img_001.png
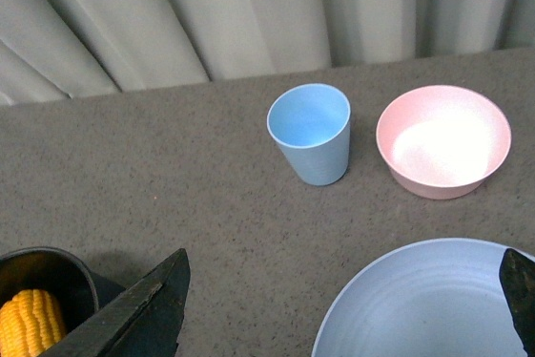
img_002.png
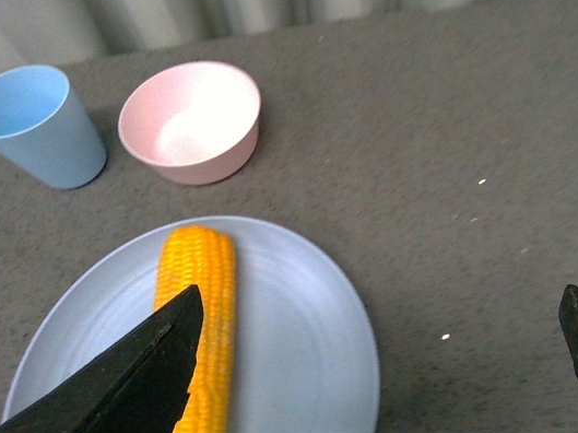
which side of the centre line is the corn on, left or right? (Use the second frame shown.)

Left

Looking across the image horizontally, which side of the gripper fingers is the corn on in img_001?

Left

